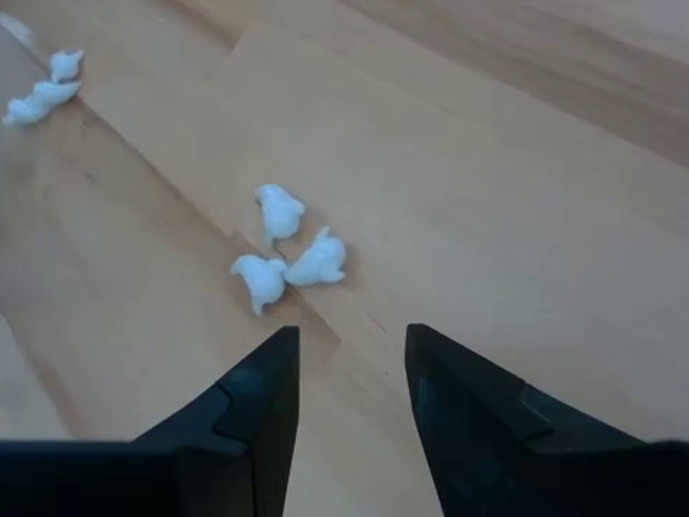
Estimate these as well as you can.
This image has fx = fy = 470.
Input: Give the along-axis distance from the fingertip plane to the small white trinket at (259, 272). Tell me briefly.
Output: Still 8cm.
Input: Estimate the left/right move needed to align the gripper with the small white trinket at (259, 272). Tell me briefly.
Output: 3cm to the left, roughly.
